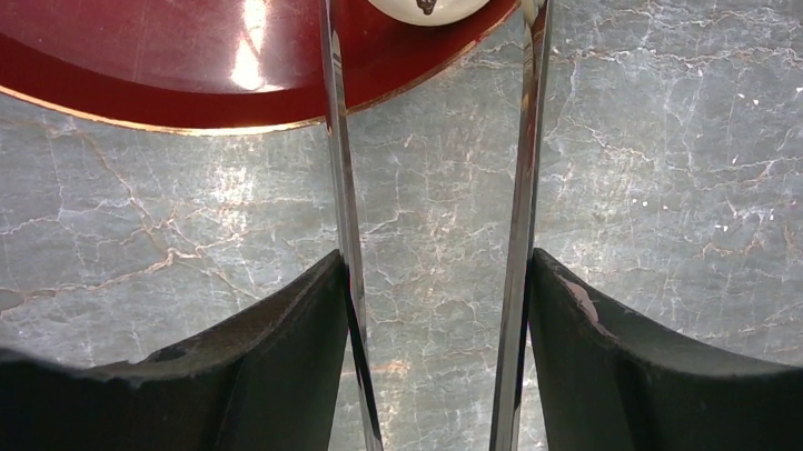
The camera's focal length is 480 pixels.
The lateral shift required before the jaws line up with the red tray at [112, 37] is 12.2 centimeters left.
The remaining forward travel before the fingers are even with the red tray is 8.0 centimeters.
